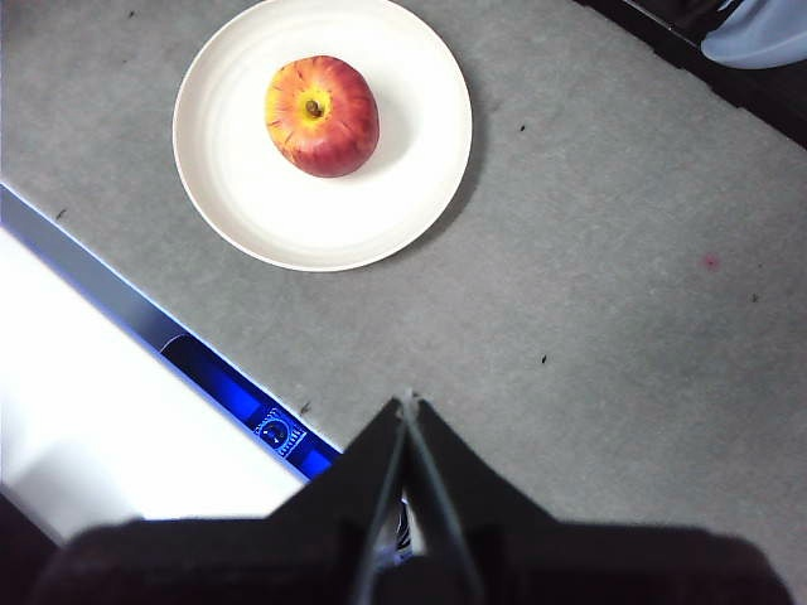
What's the actual width across the apple, in mm? Roughly is fine. Just the number.
68
what is distance of the apple to the camera
(Unit: mm) Roughly is fine. Just the number.
344
